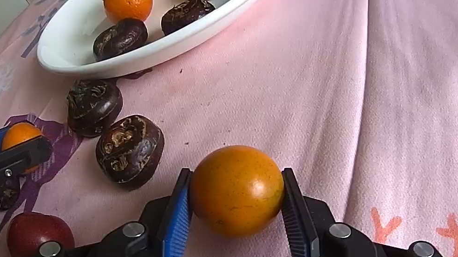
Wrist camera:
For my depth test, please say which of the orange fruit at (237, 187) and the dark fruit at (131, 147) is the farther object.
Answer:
the dark fruit
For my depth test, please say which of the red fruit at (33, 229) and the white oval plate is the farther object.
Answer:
the white oval plate
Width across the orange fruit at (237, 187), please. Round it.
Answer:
3cm
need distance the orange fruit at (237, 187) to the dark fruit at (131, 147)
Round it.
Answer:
7cm
